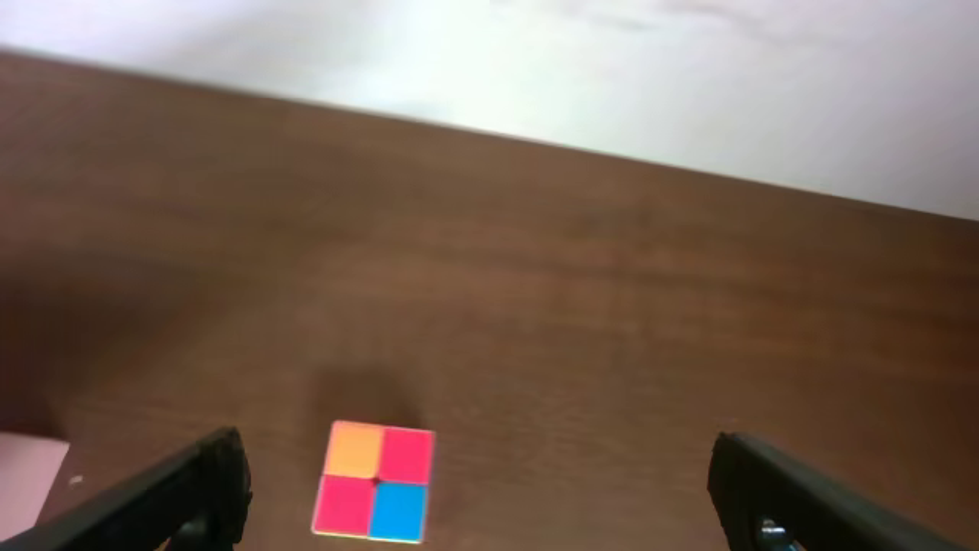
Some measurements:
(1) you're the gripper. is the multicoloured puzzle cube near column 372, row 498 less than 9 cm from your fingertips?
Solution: No.
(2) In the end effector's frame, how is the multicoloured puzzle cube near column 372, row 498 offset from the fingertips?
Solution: Left by 5.2 cm / down by 11.6 cm / forward by 9.1 cm.
